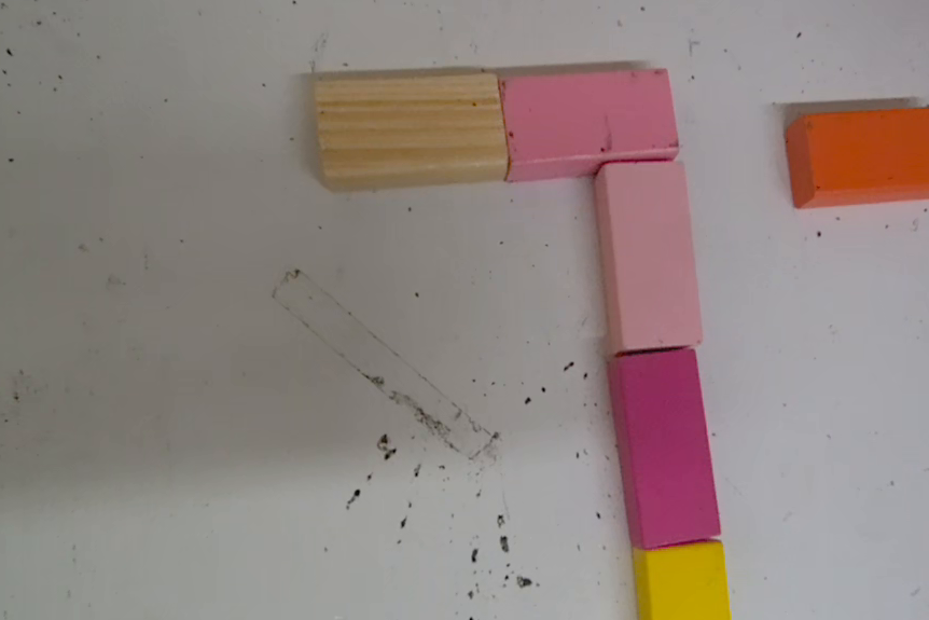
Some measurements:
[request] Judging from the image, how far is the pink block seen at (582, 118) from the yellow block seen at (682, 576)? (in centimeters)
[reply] 14.8cm.
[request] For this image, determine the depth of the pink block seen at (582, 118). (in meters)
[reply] 0.245m.
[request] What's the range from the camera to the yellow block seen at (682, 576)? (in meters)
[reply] 0.240m.
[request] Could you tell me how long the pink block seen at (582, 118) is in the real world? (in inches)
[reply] 2.3in.
